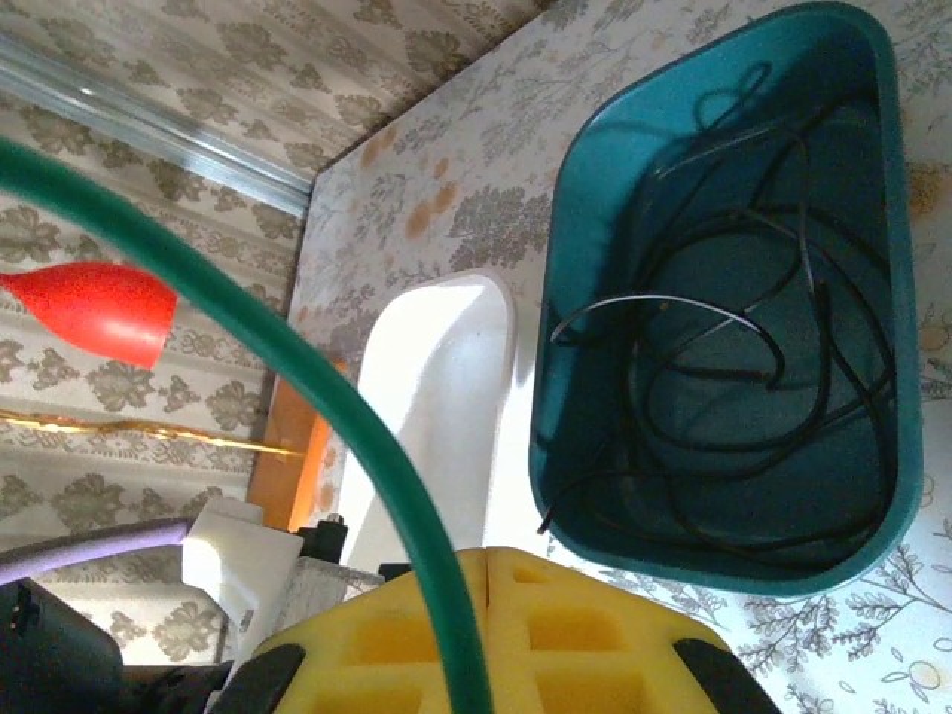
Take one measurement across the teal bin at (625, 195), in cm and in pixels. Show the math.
Physical size ≈ 16.3 cm
Edge pixels: (541, 309), (914, 295)
Size in pixels = sqrt((914 - 541)^2 + (309 - 295)^2) = 373 px
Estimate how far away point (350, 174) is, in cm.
72.4
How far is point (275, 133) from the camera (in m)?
0.745
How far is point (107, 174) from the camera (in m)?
0.707
